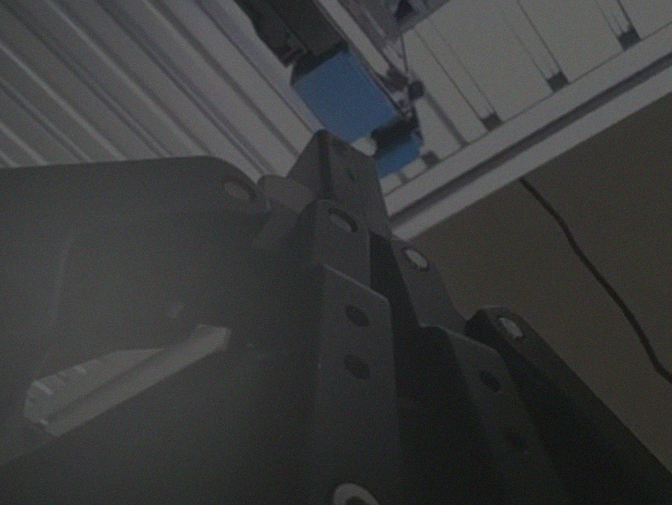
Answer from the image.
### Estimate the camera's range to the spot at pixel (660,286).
around 143 cm

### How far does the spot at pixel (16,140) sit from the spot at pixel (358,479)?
around 38 cm

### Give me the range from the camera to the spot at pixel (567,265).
around 144 cm

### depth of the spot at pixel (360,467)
around 7 cm

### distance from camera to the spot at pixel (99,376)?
around 52 cm

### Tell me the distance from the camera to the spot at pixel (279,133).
around 38 cm

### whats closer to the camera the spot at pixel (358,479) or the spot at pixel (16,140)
the spot at pixel (358,479)

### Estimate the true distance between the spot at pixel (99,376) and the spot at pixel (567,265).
around 113 cm

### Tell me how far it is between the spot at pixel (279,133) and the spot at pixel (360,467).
around 33 cm

